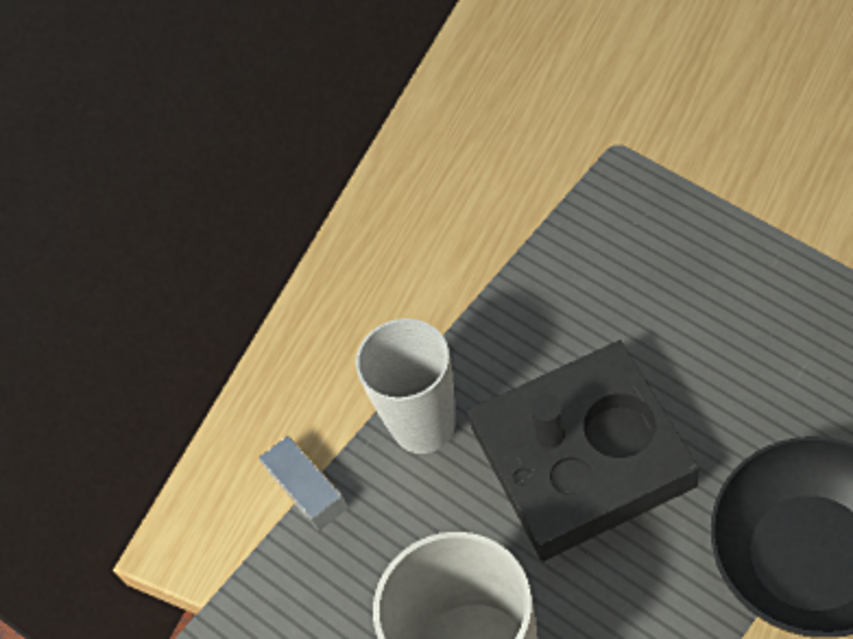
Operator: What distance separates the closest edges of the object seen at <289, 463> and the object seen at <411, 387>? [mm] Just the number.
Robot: 49
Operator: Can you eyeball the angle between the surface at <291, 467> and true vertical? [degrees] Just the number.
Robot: 90
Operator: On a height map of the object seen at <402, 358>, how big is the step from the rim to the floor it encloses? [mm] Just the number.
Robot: 84
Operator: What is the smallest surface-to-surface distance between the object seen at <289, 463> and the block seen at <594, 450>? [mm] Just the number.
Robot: 93
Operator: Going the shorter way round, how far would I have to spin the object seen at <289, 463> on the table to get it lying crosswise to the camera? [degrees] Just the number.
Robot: 52
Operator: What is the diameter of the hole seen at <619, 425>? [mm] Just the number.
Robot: 45
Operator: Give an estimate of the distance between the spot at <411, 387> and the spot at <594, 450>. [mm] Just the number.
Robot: 131
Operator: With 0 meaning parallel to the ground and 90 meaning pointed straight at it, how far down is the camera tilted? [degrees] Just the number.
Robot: 57
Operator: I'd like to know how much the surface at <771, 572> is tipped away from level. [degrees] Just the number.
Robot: 1
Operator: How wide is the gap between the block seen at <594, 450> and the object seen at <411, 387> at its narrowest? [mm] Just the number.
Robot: 8
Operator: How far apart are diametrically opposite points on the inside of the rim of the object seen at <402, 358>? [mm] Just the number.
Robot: 52
